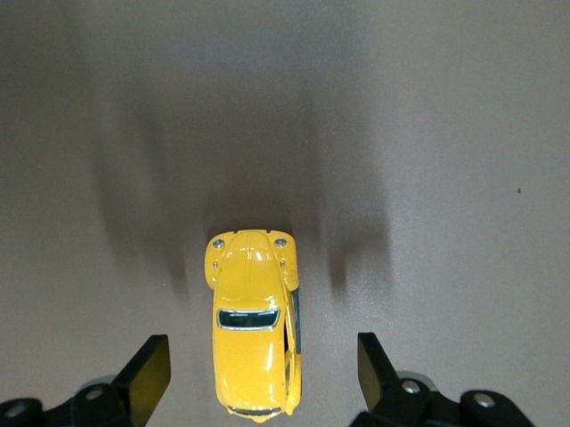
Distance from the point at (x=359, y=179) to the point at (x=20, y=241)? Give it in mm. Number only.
193
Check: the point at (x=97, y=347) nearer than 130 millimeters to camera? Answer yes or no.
No
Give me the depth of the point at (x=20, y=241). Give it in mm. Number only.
195
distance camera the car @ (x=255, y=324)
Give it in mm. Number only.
153
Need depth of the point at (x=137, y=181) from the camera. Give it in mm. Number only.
185
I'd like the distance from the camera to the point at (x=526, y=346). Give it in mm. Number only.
186
